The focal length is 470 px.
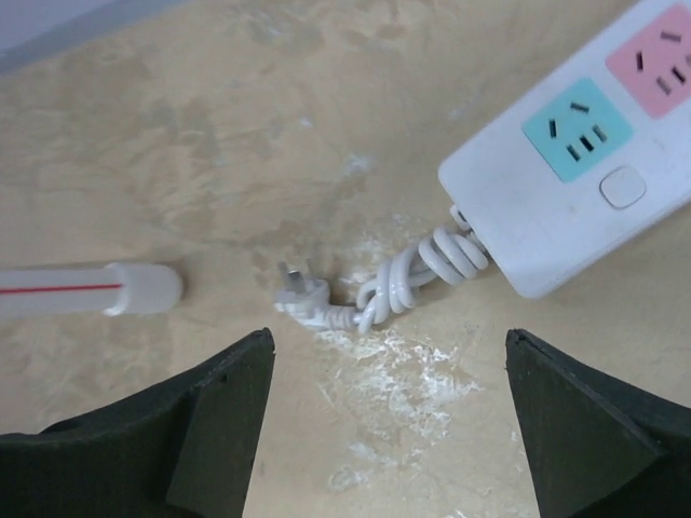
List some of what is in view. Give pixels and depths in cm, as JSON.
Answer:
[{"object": "small white plug", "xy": [300, 292], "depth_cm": 27.4}, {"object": "white plastic pipe", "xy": [92, 289], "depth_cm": 28.8}, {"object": "long white power strip", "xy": [578, 205], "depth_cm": 18.9}]

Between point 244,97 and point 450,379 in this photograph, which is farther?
point 244,97

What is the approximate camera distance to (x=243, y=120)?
0.327 metres

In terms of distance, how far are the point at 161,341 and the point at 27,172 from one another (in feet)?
0.746

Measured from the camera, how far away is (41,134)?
44.7 cm

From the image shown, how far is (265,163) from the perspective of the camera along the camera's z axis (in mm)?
317

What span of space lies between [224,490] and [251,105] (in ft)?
0.883

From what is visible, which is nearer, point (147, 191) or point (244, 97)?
point (244, 97)

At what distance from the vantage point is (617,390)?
3.53 inches

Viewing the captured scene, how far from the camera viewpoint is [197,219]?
34.6 centimetres

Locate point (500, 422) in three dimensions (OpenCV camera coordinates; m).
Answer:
(0.080, 0.084, 0.232)

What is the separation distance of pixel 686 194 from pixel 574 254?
0.048 m

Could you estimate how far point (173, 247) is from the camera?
35.8cm

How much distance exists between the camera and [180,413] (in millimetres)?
88

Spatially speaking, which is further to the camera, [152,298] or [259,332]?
[152,298]

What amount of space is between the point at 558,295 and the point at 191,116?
0.918 ft

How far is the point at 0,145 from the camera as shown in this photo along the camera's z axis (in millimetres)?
481

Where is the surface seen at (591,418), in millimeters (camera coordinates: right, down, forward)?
(45, 30, 82)
